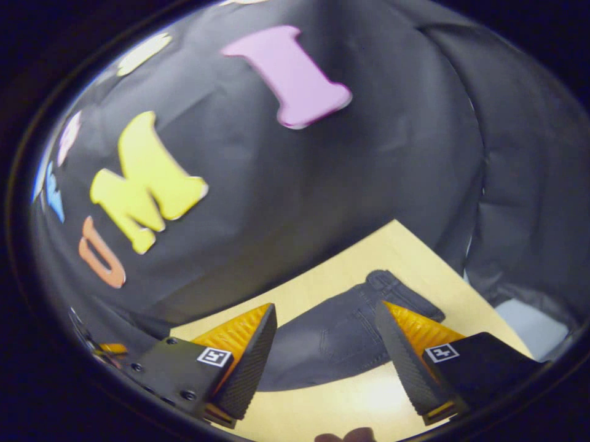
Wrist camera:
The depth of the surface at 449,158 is 42.4cm.
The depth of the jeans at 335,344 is 31.2cm.
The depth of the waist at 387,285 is 34.3cm.
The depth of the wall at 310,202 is 47.0cm.
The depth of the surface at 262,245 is 50.8cm.
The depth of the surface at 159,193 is 41.9cm.
